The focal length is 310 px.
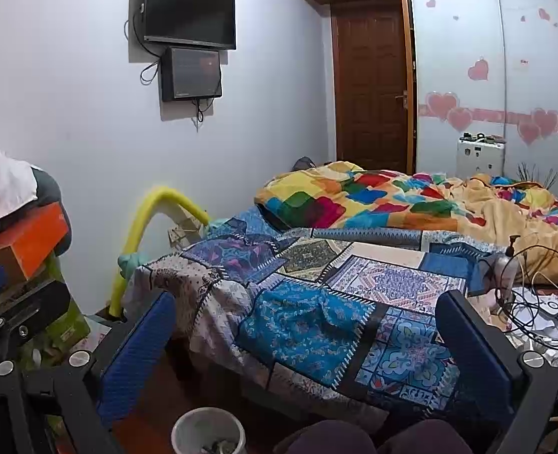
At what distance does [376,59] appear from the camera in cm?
271.3

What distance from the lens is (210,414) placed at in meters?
0.684

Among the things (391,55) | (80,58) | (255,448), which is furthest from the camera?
(391,55)

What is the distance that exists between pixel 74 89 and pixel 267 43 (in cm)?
157.0

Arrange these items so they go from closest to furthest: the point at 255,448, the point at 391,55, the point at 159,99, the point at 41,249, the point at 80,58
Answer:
the point at 41,249
the point at 255,448
the point at 80,58
the point at 159,99
the point at 391,55

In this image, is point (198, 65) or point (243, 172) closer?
point (198, 65)

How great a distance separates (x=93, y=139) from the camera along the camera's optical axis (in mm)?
1116

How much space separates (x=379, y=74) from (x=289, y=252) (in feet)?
8.769

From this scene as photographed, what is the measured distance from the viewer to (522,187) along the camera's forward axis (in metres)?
1.245

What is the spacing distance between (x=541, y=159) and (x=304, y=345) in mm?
2475

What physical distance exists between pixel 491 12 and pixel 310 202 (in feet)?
7.239

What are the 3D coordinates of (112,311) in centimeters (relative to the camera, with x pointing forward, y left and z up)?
(125.6, 77.8, -40.0)

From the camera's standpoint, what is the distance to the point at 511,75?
167.5 centimetres

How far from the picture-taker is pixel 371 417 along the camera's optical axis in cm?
50.7

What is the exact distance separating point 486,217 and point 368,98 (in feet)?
7.980

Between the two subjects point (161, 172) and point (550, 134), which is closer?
point (161, 172)

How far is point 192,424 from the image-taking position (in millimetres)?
676

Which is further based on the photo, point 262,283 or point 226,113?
point 226,113

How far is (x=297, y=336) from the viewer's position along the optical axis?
0.621 metres

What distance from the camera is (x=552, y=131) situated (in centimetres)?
164.3

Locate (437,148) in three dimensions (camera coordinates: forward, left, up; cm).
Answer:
(221.1, -127.8, 62.6)

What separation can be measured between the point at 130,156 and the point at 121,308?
709mm

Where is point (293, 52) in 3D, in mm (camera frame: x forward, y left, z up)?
(2402, -106, 1521)
